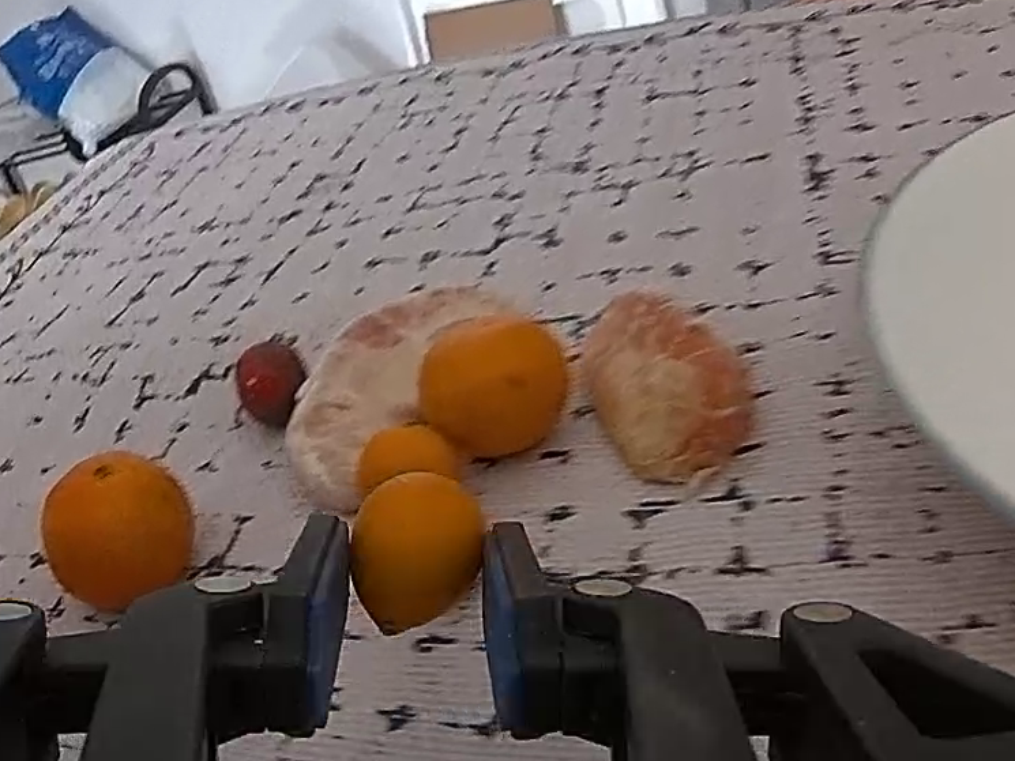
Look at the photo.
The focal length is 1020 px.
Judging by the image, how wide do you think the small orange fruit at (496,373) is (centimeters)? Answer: 3.7 centimeters
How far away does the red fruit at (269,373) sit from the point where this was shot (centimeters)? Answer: 29.6 centimeters
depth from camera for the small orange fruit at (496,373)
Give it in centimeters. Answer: 24.7 centimeters
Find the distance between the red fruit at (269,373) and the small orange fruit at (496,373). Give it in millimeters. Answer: 80 millimeters
